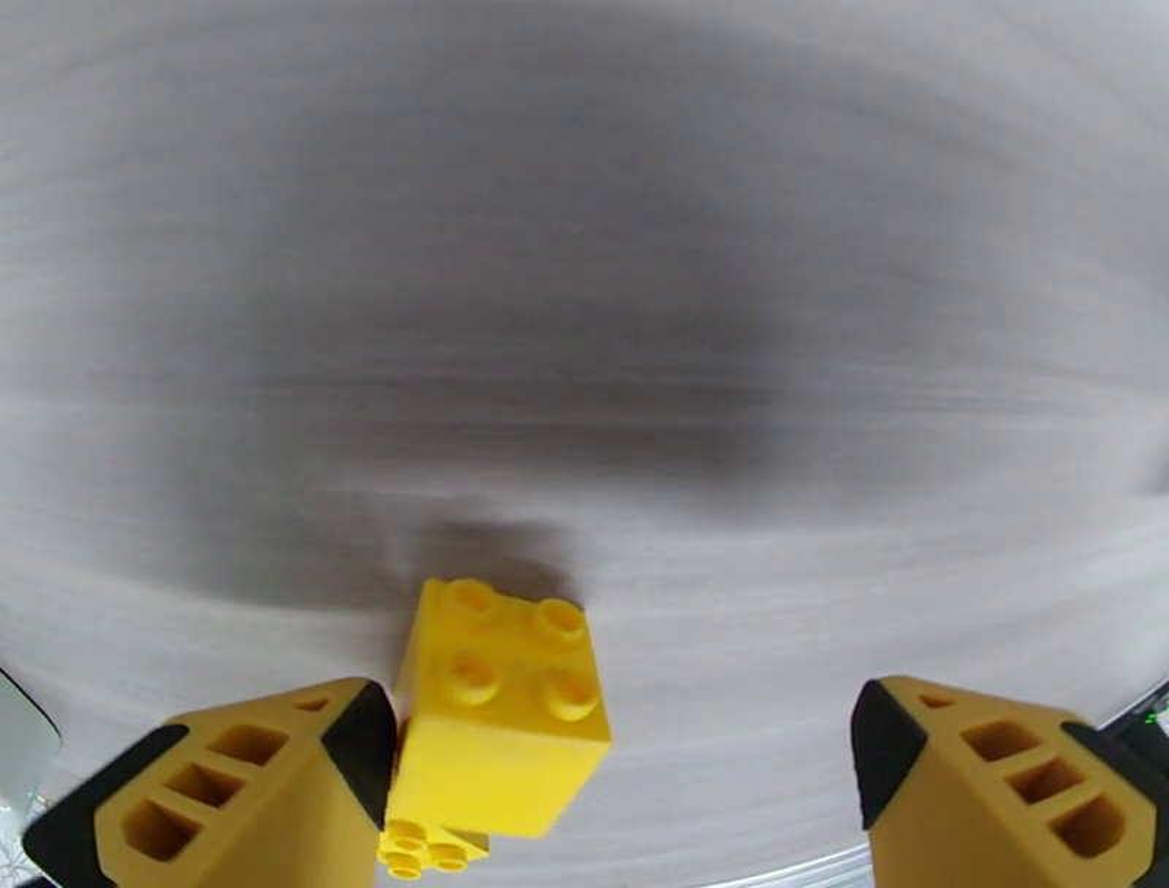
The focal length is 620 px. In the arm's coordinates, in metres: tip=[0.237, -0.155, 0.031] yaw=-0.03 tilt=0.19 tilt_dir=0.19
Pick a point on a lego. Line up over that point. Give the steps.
Lego: at (504, 741)
Spot straight below the gripper: (618, 733)
Error right in the image: about -0.017 m
Error up in the image: about 0.006 m
Image right, in the arm's axes = (cos(yaw), sin(yaw)) = (cos(-0.03), sin(-0.03)) = (1.000, -0.030)
Image up, in the arm's axes = (-sin(yaw), cos(yaw)) = (0.030, 1.000)
Move = error right * image right + error up * image up = -0.017 * (1.000, -0.030) + 0.006 * (0.030, 1.000) = (-0.017, 0.007) m
Goal = tip + move = (0.237, -0.155) + (-0.017, 0.007) = (0.220, -0.148) m
Length of the move = sqrt((-0.017)^2 + 0.007^2) = 0.018 m
Lined up already (within 0.02 m)? 0.018 < 0.02, so yes
